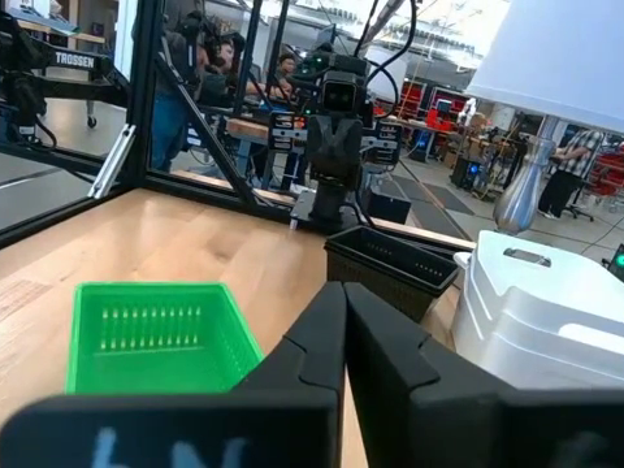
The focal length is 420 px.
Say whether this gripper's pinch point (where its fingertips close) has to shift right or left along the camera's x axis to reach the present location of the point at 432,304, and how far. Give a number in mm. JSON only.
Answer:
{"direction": "right", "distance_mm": 138}

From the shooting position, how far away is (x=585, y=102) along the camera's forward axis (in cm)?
49.6

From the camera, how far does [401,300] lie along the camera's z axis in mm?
522

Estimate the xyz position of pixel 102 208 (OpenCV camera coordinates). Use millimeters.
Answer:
(-347, -42, 696)

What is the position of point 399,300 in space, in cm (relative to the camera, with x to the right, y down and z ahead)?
(10.8, 8.3, 52.3)

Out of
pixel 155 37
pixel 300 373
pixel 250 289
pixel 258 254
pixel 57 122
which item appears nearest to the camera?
pixel 300 373

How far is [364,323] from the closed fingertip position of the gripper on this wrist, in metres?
0.022

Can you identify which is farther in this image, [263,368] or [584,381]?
[584,381]

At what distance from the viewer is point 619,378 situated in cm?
33.3

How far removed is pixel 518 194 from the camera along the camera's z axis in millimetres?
639

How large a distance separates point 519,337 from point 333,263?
0.261 metres

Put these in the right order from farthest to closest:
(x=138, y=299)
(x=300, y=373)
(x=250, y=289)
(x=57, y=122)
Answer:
(x=57, y=122) → (x=250, y=289) → (x=138, y=299) → (x=300, y=373)

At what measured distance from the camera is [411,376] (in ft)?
0.209

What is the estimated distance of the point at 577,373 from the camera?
34.3cm

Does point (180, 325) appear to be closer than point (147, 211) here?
Yes

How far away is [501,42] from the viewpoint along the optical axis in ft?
1.813

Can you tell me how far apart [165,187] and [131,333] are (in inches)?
21.44

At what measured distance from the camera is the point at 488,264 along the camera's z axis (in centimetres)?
42.0

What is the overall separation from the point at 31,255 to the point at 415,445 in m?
0.563

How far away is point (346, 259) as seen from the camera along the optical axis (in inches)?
21.58

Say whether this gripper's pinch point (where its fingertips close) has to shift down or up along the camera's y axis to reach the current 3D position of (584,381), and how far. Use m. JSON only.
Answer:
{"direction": "down", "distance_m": 0.103}

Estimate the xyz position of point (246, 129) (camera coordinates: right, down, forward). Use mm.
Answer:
(-340, -542, 2188)

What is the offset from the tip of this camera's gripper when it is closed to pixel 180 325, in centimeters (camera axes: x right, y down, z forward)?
(-12.3, 6.0, 25.0)

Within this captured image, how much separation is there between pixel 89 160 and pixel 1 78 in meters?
0.205

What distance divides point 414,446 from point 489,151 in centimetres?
506.9

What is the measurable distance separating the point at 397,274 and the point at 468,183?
4664 millimetres
